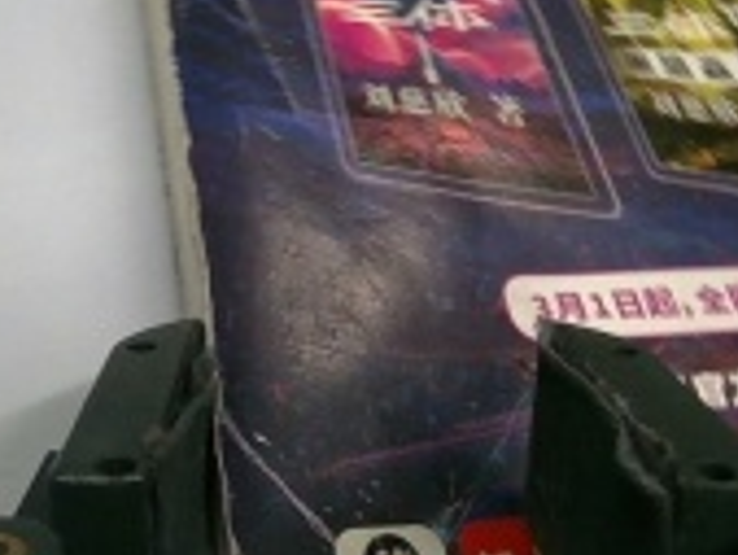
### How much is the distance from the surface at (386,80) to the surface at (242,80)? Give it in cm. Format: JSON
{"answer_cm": 2.2}

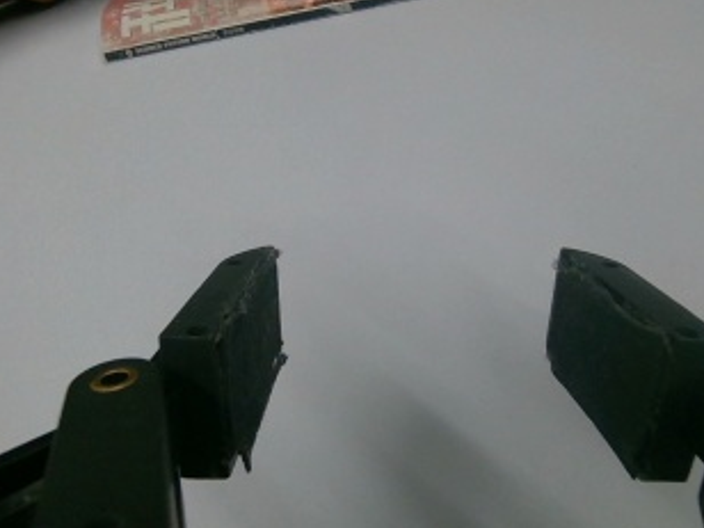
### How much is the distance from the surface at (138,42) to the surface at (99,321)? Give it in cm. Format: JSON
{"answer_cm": 19.6}

